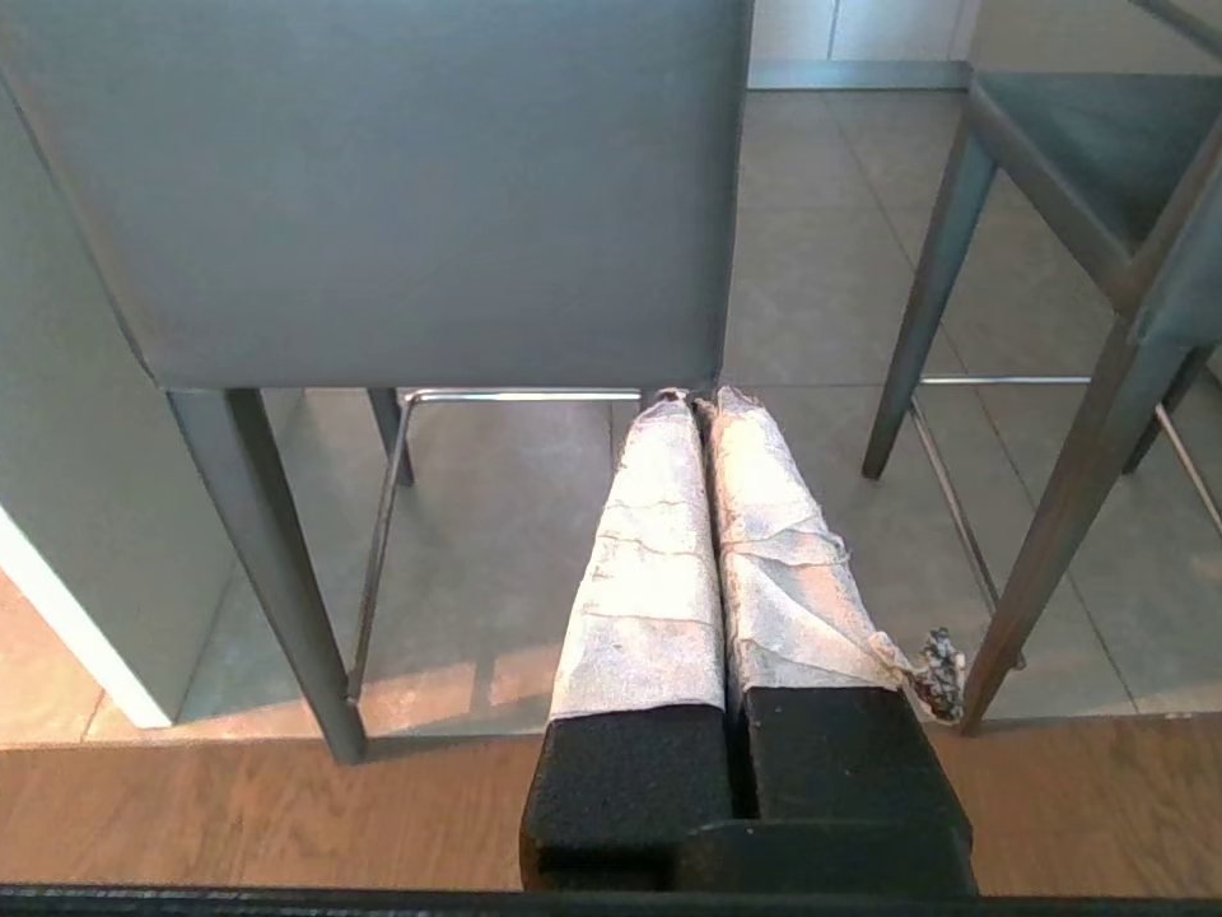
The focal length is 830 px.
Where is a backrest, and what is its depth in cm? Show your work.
Location: (399, 189)
Opposite edges: (65, 193), (733, 193)
Apparent span = 733 − 65 = 668 px
Real span ≈ 35.2 cm
Distance = focal length × real span / apparent span = 830 × 35.2 / 668 = 43.7 cm
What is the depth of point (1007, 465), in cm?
124.2
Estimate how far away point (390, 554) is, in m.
1.119
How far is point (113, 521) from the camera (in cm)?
82.9
